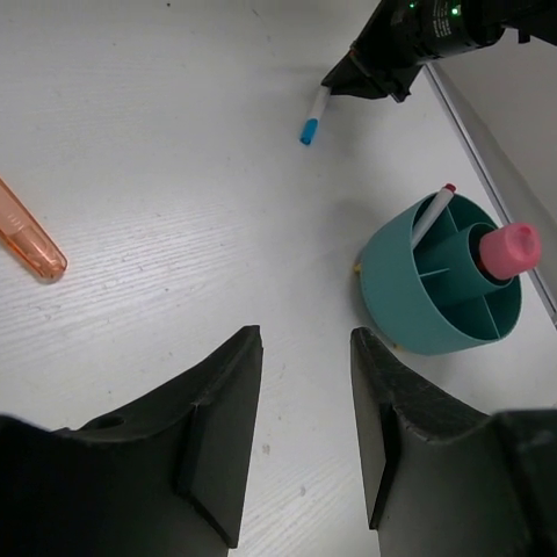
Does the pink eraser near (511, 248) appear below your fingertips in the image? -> no
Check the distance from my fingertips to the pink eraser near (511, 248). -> 0.272 metres
